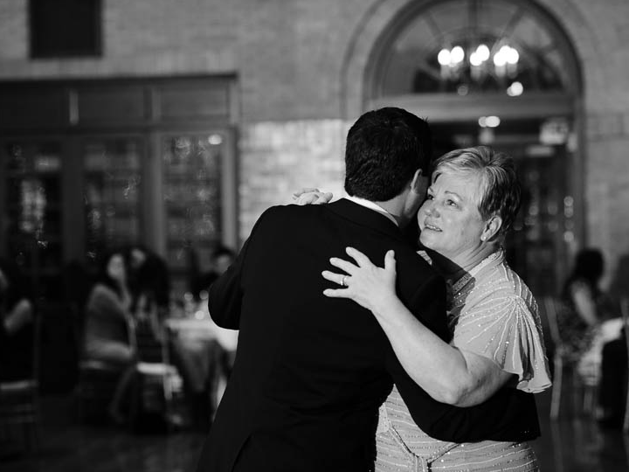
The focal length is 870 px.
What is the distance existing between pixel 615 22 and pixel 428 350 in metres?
8.07

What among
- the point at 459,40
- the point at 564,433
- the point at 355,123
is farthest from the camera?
the point at 459,40

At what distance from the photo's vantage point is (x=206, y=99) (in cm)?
944

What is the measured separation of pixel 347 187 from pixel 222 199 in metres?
7.59

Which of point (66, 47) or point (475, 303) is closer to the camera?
point (475, 303)

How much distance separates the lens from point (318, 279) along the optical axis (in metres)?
1.82

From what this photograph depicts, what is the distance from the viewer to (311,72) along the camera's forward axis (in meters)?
9.14

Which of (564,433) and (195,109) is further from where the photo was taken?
(195,109)

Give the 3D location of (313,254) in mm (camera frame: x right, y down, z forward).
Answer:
(-3, 40, 1845)

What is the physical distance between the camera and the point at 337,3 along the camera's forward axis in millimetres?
9123

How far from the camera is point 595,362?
7.19 meters

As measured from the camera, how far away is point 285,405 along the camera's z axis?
1.78 meters

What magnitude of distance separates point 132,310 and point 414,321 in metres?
5.97

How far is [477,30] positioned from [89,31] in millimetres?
4216

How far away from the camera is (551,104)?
907 centimetres

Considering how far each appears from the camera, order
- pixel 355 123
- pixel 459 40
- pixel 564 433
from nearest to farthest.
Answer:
pixel 355 123 → pixel 564 433 → pixel 459 40

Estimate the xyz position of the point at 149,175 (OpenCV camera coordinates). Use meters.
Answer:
(-1.80, -0.66, 9.49)

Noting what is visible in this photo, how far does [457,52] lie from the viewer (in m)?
9.06

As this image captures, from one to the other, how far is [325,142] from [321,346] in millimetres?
7338

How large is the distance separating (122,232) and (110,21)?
2.30m

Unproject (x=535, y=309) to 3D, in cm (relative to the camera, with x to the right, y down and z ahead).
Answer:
(51, 17, 201)

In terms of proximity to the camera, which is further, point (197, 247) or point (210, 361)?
point (197, 247)

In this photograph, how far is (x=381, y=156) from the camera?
6.02 feet
